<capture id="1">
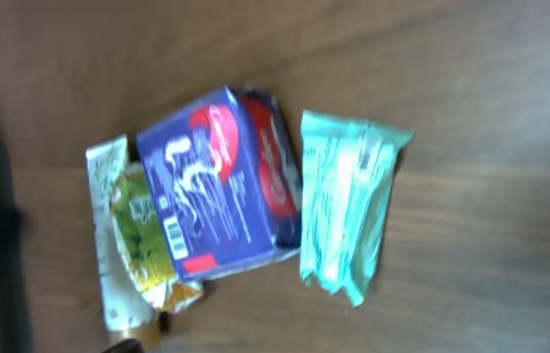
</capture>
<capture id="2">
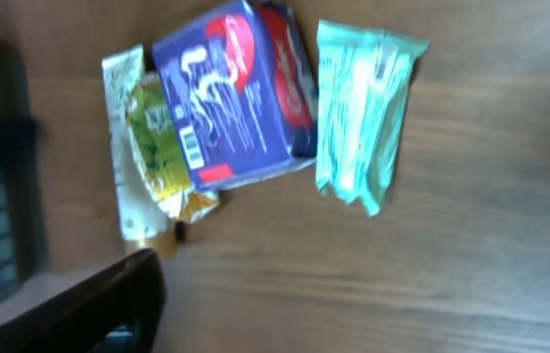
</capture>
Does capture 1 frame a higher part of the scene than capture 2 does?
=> yes
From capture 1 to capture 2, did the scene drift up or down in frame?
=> up
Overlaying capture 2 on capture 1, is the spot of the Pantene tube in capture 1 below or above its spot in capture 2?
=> below
